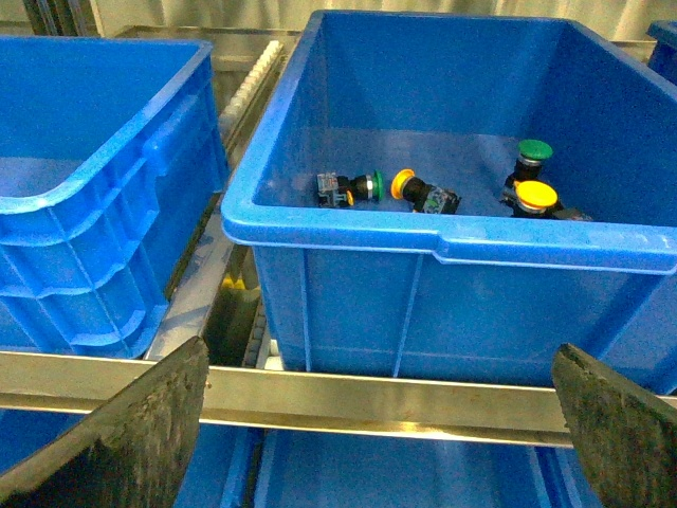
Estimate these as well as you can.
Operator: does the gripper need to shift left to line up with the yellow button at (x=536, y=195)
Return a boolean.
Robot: false
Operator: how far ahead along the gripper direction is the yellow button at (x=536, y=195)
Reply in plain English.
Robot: The gripper's remaining advance to be level with the yellow button at (x=536, y=195) is 33.2 cm.
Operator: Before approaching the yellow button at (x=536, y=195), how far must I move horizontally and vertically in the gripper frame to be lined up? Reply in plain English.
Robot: To center the yellow button at (x=536, y=195) on the tool axis, the gripper moves 19.9 cm to the right and 9.1 cm down.
